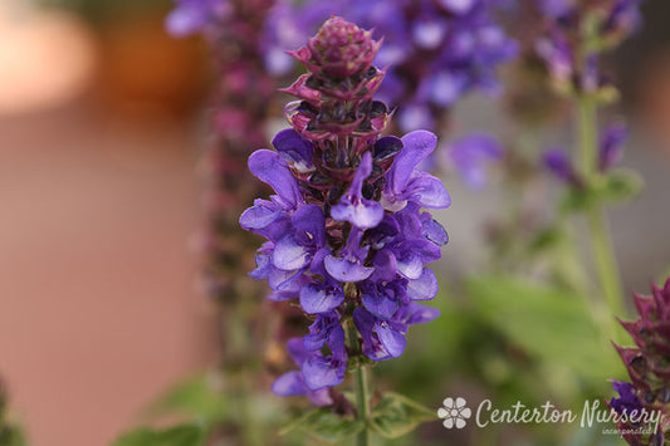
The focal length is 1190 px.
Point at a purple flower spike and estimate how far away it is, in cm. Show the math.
Position in the image: (346, 214)
Edges: (327, 402), (338, 18)
Span in pixels = sqrt((338 - 327)^2 + (402 - 18)^2) = 384 px
True span ≈ 7.0 cm
Depth = focal length * true span / span in pixels = 1190 * 7.0 / 384 = 21.7 cm
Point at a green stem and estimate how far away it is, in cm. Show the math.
Position in the image: (598, 216)
Edges: (583, 96), (614, 334)
Span in pixels = sqrt((614 - 583)^2 + (334 - 96)^2) = 240 px
True span ≈ 6.3 cm
Depth = focal length * true span / span in pixels = 1190 * 6.3 / 240 = 31.2 cm
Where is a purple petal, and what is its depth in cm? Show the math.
Position in the image: (357, 200)
Edges: (356, 225), (366, 152)
Span in pixels = sqrt((366 - 356)^2 + (225 - 152)^2) = 74 px
True span ≈ 1.3 cm
Depth = focal length * true span / span in pixels = 1190 * 1.3 / 74 = 20.9 cm
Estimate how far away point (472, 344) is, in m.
0.34
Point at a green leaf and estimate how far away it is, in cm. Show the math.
Position in the image: (547, 326)
Edges: (469, 279), (621, 371)
Span in pixels = sqrt((621 - 469)^2 + (371 - 279)^2) = 178 px
True span ≈ 4.6 cm
Depth = focal length * true span / span in pixels = 1190 * 4.6 / 178 = 30.8 cm
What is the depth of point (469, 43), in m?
0.31
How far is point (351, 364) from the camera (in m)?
0.22
